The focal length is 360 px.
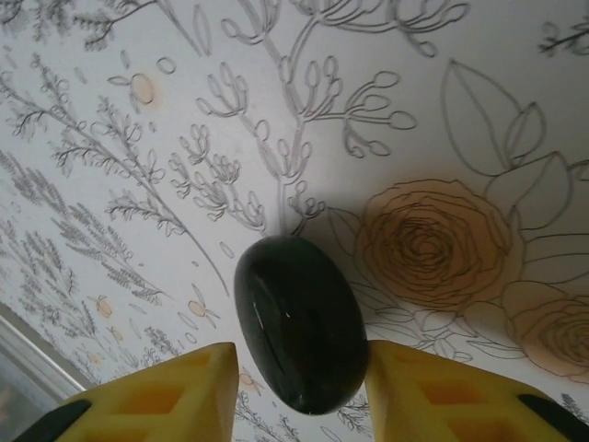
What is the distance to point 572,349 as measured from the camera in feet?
0.29

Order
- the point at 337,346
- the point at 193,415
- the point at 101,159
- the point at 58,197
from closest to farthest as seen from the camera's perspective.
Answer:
the point at 193,415 → the point at 337,346 → the point at 101,159 → the point at 58,197

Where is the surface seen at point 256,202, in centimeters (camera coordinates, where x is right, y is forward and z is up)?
(-1.3, 11.1, 0.6)

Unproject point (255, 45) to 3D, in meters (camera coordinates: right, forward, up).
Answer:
(-0.010, 0.089, 0.043)

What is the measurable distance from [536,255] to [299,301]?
5.5cm

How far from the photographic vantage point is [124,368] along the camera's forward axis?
22.1 centimetres

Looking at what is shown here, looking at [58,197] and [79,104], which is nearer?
[79,104]

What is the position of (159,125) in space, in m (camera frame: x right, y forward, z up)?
(-0.044, 0.115, 0.031)

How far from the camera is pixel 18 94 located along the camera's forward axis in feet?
0.46

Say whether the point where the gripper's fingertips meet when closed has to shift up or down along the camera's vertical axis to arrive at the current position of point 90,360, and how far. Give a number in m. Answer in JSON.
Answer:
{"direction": "down", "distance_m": 0.059}

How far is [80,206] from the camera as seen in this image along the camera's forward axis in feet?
0.52

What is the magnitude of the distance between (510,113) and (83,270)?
0.646 ft

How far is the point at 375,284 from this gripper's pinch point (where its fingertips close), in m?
0.03

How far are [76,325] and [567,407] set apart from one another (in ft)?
0.81

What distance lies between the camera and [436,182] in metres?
0.08

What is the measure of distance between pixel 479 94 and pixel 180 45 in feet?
0.25

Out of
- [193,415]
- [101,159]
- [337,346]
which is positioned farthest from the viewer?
[101,159]

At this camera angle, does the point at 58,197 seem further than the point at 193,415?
Yes

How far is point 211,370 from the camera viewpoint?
0.07 meters

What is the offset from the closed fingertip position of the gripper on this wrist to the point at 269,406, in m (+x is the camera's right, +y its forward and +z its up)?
(-0.014, 0.071, -0.050)

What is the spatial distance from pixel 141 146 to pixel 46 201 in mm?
82

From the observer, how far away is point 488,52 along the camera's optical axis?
69mm

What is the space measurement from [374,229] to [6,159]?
0.577ft

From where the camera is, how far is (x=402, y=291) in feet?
0.34

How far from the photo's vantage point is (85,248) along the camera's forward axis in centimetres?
17.3

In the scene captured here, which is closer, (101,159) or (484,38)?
(484,38)

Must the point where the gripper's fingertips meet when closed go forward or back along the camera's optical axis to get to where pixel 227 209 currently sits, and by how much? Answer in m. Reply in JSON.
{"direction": "forward", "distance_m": 0.025}
